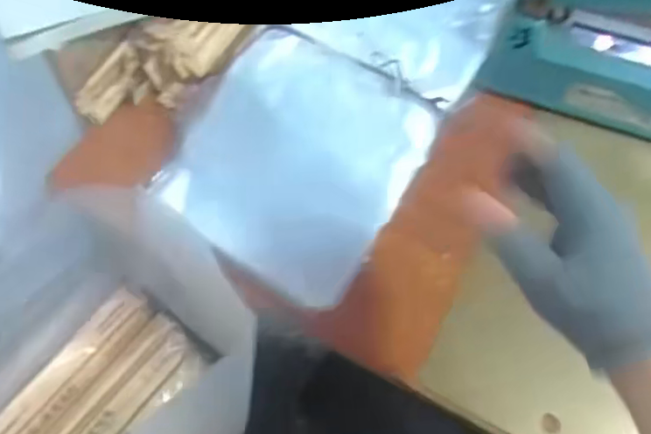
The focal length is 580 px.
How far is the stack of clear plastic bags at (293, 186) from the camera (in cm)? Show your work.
Endpoints: (351, 63), (232, 257)
Physical span: about 20.7 cm
Apparent span = sqrt((351 - 232)^2 + (257 - 63)^2) = 228 px
Depth = focal length * physical span / apparent span = 580 * 20.7 / 228 = 52.7 cm
